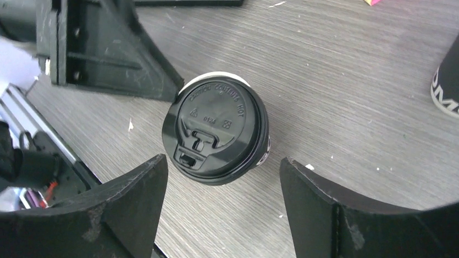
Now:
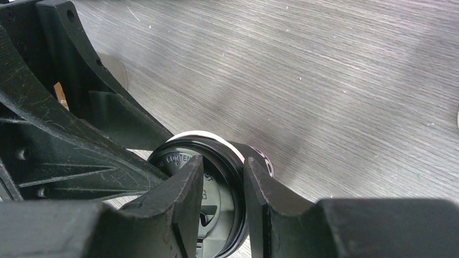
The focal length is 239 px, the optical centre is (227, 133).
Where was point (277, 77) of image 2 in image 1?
[288, 64]
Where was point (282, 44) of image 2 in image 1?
[294, 40]
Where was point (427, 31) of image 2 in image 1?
[404, 33]
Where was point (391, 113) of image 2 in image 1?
[380, 89]
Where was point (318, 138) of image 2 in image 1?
[321, 109]
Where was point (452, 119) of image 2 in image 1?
[427, 93]
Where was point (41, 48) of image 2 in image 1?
out of view
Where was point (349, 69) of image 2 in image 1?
[347, 58]
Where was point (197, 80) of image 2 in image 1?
[219, 66]
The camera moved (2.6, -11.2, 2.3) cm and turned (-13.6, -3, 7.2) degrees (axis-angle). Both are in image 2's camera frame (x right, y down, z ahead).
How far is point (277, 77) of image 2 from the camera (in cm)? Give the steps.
In image 1: (288, 64)
Lens distortion: small
Corrected for the turn = (288, 64) rotated by (13.6, 3, -7.2) degrees = (295, -14)
Shift in y = -14 - 77 = -91 px
Pixels from centre = -14 - 133 = -147 px
Depth = (focal length × move down - pixels from centre × move ahead) / shift = (239 × (-11.2) - (-147) × 2.3) / (-91) = (-2676.8 - (-338.1)) / (-91) = -2338.7 / (-91) = 25.7 cm
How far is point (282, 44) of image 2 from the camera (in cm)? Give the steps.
In image 1: (294, 40)
Lens distortion: small
Corrected for the turn = (294, 40) rotated by (13.6, 3, -7.2) degrees = (300, -46)
Shift in y = -46 - 44 = -90 px
Pixels from centre = -46 - 133 = -179 px
Depth = (focal length × move down - pixels from centre × move ahead) / shift = (239 × (-11.2) - (-179) × 2.3) / (-90) = (-2676.8 - (-411.7)) / (-90) = -2265.1 / (-90) = 25.2 cm
